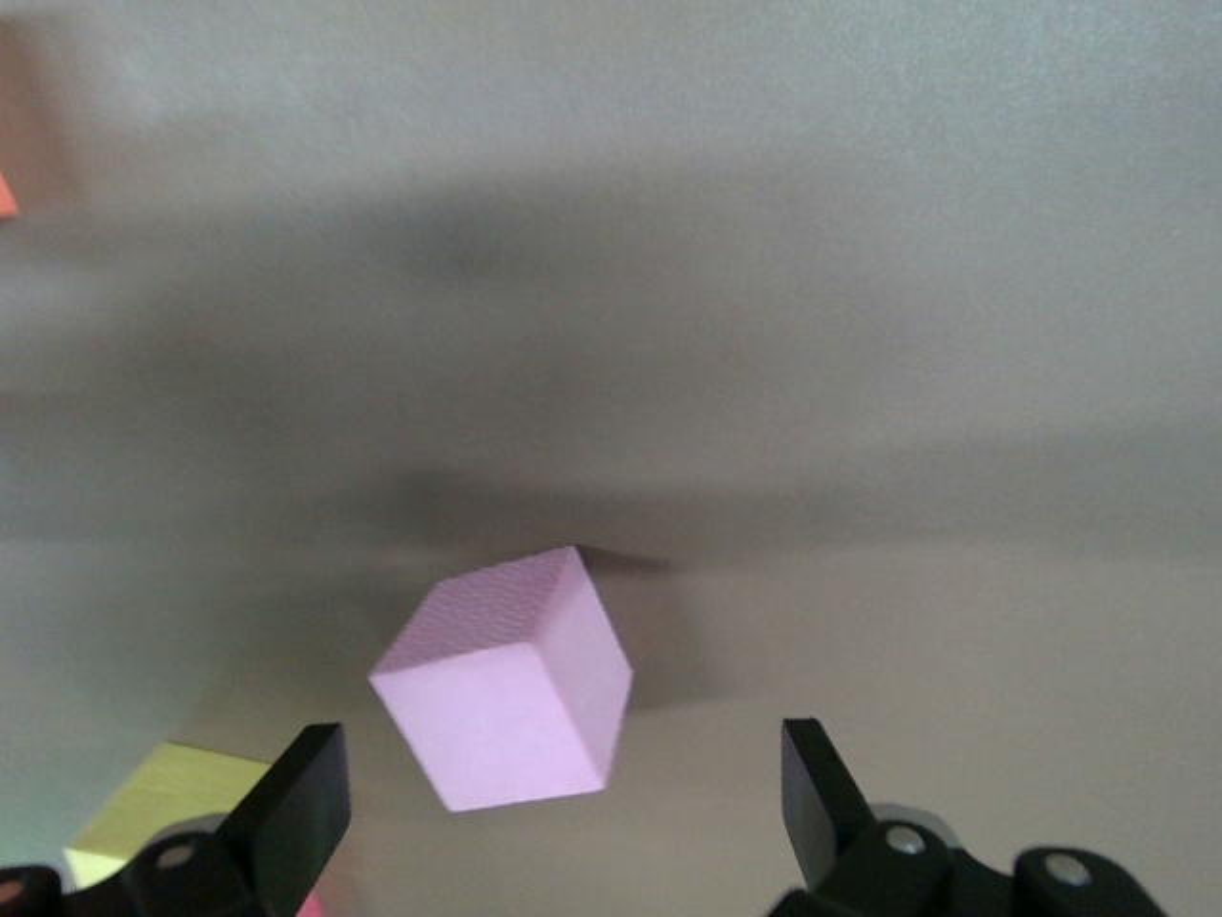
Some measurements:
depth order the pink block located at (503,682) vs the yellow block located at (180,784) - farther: yellow block
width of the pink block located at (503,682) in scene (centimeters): 8.1
